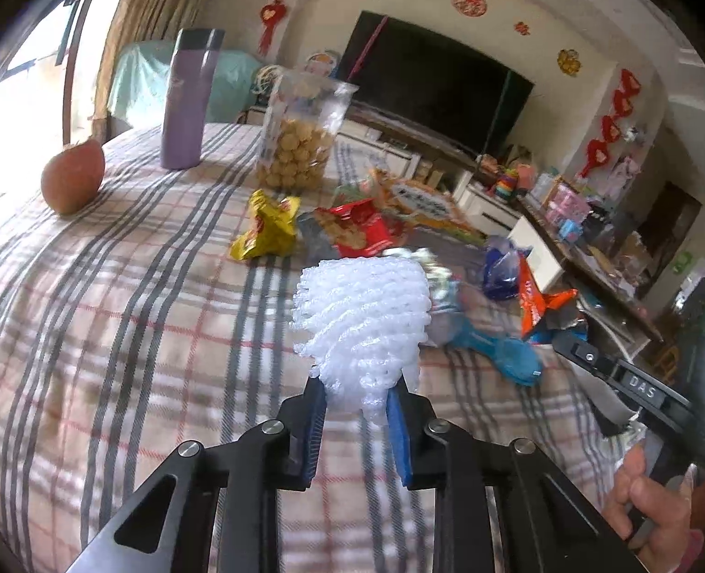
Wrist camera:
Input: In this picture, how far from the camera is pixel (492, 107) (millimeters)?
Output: around 1342 mm
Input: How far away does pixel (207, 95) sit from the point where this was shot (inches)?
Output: around 9.9 in
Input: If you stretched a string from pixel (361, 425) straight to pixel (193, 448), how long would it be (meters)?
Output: around 0.106 m
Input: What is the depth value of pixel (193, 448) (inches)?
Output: around 2.5 in
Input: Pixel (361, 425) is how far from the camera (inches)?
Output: around 5.9 in
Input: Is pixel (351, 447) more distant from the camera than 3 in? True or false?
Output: true
